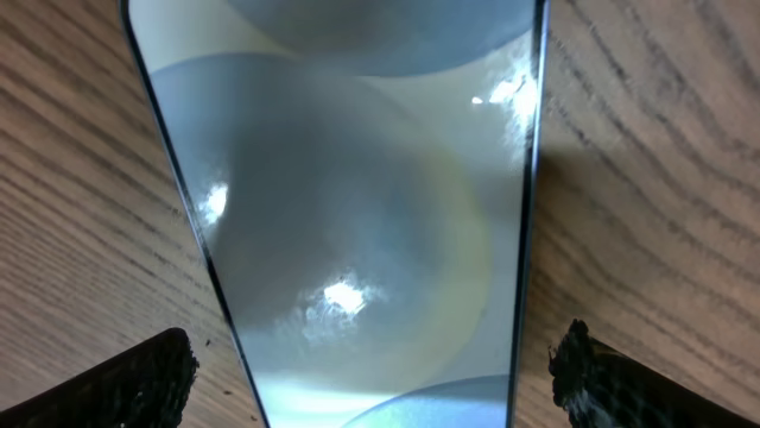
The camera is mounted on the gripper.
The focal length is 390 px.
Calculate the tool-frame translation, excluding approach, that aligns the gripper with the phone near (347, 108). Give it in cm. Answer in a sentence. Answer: Adjust 1 cm left and 6 cm up.
